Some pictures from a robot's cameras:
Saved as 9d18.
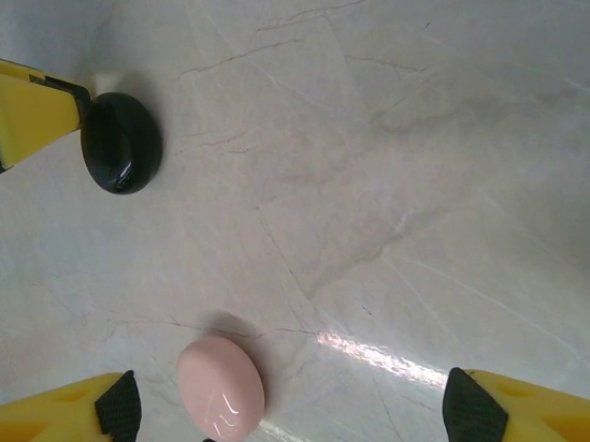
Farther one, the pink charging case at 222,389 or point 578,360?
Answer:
Farther: the pink charging case at 222,389
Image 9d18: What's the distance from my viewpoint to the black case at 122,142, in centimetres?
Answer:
The black case at 122,142 sits about 19.0 cm away.
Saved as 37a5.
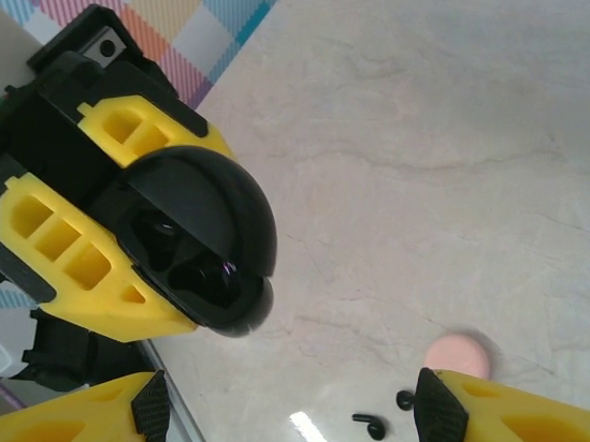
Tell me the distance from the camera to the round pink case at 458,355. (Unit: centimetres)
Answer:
It's roughly 33.0 cm from the lens.
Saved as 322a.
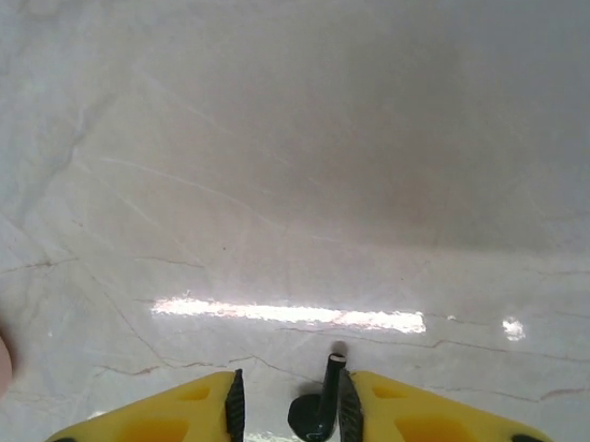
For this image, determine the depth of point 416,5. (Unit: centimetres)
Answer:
About 10.2 cm from the camera.
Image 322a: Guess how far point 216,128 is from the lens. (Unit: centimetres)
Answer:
Maybe 12.2 cm.
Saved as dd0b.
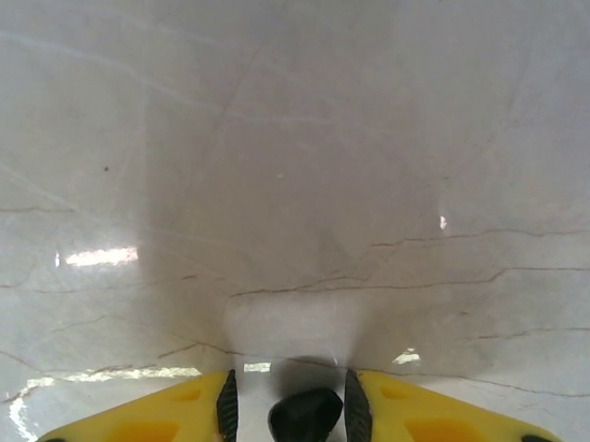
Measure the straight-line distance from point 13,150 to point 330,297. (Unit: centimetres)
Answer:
Around 6.0 cm.
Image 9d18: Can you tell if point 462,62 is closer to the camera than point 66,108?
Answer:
Yes.
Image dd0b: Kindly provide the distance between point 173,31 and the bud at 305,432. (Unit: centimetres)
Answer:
Around 7.9 cm, point to point.
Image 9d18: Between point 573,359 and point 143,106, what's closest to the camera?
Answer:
Point 573,359 is nearer.
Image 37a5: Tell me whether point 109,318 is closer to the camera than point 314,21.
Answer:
Yes.
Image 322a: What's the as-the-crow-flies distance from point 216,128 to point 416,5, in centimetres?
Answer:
I'd say 6.0 cm.
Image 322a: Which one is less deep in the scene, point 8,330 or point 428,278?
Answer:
Point 428,278 is closer.
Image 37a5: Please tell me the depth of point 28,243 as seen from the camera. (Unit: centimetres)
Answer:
Maybe 11.4 cm.
